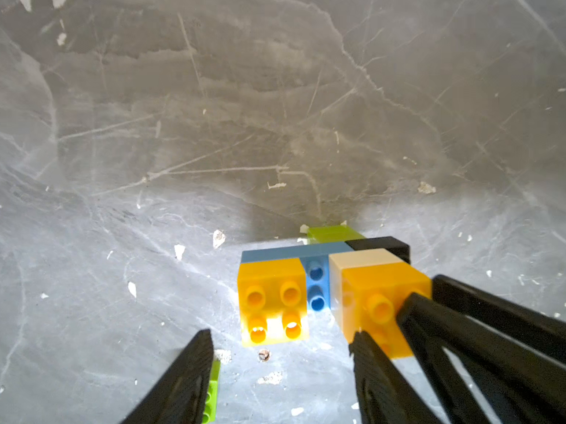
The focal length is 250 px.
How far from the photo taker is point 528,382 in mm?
64

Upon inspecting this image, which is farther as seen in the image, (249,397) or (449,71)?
(249,397)

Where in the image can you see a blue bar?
(278, 255)

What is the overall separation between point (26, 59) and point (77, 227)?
104mm

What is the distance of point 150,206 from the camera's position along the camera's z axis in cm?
17.3

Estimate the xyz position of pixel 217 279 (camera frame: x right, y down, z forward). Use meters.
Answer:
(-0.050, 0.048, 0.188)

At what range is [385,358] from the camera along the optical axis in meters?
0.079

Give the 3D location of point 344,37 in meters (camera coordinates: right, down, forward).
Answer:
(0.043, -0.117, 0.173)

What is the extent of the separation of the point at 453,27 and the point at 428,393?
0.939ft

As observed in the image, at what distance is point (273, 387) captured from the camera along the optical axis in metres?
0.207

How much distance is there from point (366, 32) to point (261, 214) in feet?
0.471

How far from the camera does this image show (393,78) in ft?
0.594

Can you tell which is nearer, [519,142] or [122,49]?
[122,49]

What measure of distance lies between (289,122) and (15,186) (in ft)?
0.625

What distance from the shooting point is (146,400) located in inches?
2.48

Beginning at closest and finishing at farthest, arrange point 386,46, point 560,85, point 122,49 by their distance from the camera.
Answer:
point 122,49
point 386,46
point 560,85

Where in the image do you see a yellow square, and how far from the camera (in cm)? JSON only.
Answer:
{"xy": [273, 301], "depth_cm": 11.4}

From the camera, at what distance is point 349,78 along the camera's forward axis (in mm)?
177

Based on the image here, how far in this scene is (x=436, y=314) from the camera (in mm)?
84
